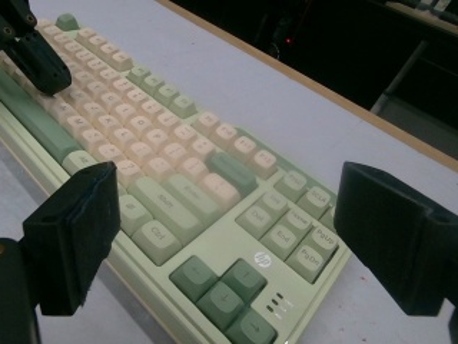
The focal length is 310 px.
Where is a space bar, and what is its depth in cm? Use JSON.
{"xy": [50, 134], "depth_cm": 20.6}
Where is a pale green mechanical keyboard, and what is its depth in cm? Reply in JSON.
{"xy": [229, 254], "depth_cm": 17.7}
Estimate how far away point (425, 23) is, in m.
0.971
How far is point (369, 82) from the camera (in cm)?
156.5
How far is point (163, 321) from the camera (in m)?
0.155
